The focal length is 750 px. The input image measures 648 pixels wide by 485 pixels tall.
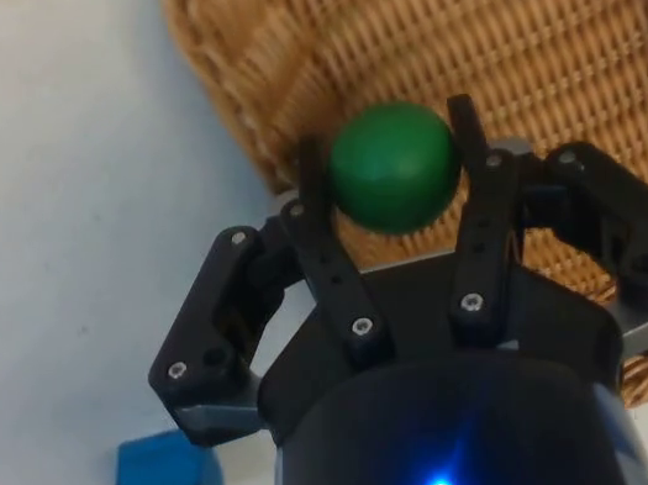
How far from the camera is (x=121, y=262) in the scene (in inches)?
14.09

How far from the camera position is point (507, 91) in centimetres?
31.7

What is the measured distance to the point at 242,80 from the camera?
25.5cm

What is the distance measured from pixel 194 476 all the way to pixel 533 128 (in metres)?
0.250

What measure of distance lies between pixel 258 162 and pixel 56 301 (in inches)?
6.25

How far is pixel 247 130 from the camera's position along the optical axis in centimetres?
26.0

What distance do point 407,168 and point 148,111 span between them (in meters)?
0.149

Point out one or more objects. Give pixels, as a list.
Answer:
- green ball (391, 167)

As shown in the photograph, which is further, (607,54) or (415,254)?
(415,254)

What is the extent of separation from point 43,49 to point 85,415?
213mm

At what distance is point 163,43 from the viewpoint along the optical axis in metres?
0.298

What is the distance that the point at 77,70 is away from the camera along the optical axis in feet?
0.982

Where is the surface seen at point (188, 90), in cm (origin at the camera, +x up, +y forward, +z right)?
(6.3, 31.1, -5.6)

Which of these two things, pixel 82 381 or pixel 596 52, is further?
pixel 82 381

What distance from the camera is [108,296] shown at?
369 mm

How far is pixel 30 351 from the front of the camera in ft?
1.254

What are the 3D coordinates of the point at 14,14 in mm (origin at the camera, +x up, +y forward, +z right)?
(86, 283, -117)

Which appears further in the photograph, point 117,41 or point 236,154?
point 236,154
